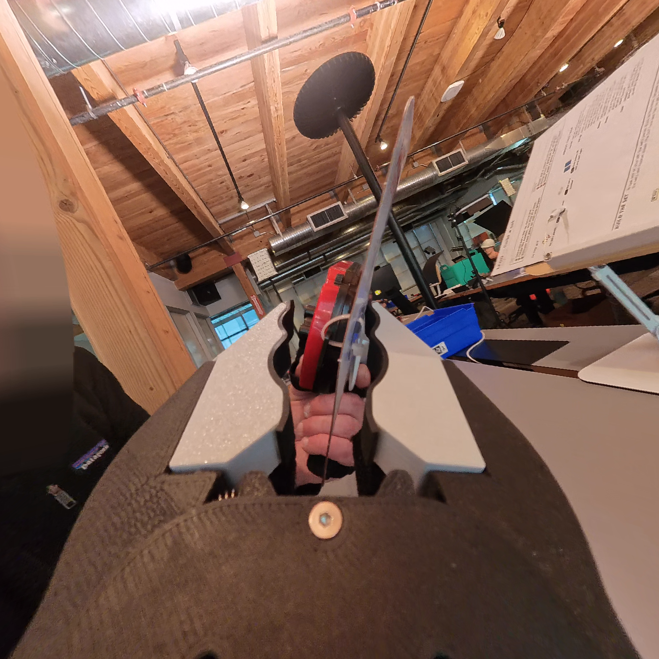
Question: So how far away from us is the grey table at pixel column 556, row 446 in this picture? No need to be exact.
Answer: 30 cm.

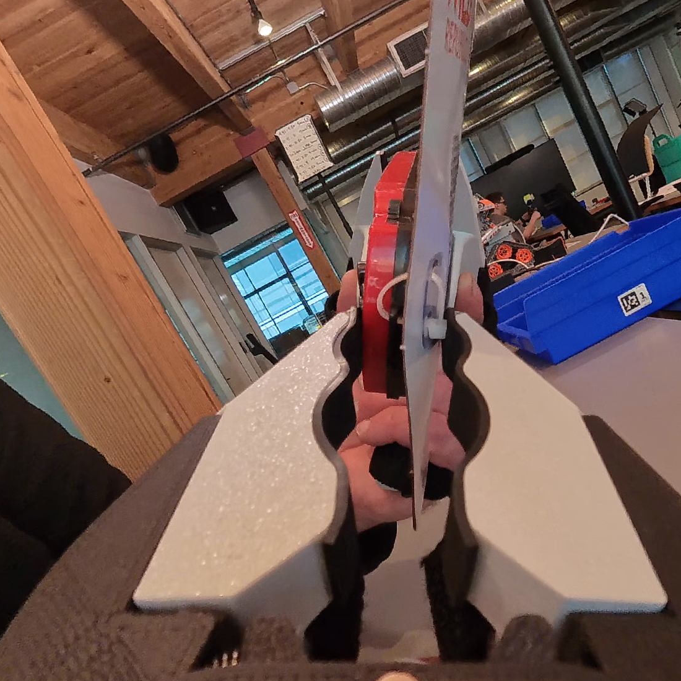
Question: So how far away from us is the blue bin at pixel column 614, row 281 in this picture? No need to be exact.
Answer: 62 cm.

